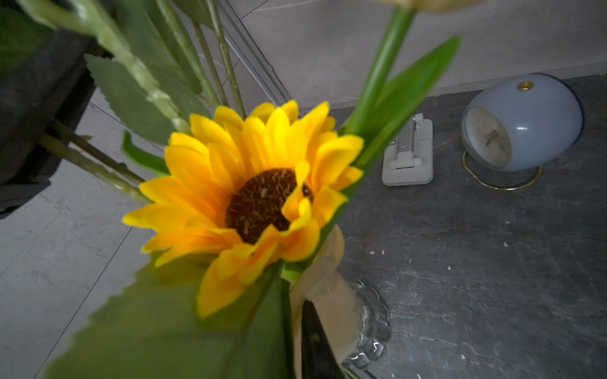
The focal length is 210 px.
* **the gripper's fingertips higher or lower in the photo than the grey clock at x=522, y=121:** lower
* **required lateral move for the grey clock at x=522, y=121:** right
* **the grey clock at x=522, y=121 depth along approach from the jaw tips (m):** 0.133
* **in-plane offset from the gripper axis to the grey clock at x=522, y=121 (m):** 0.203 right; 0.055 up
